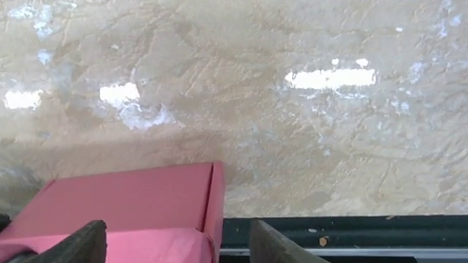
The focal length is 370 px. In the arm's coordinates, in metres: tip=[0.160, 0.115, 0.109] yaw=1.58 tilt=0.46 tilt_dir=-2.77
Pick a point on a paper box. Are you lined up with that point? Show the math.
Paper box: at (160, 213)
Spot straight below the gripper: (204, 140)
Gap right in the picture ≈ -0.015 m
Gap up in the picture ≈ -0.019 m
Picture right, in the arm's axes = (cos(yaw), sin(yaw)) = (cos(1.58), sin(1.58)) = (-0.009, 1.000)
Picture up, in the arm's axes = (-sin(yaw), cos(yaw)) = (-1.000, -0.009)
Move = gap right × picture right + gap up × picture up = -0.015 × (-0.009, 1.000) + (-0.019) × (-1.000, -0.009) = (0.019, -0.015) m
Target = tip + move = (0.160, 0.115) + (0.019, -0.015) = (0.179, 0.100) m
Length of the move = √(0.019² + (-0.015)²) = 0.024 m
Lined up (within 0.02 m)? 0.024 ≥ 0.02, so no
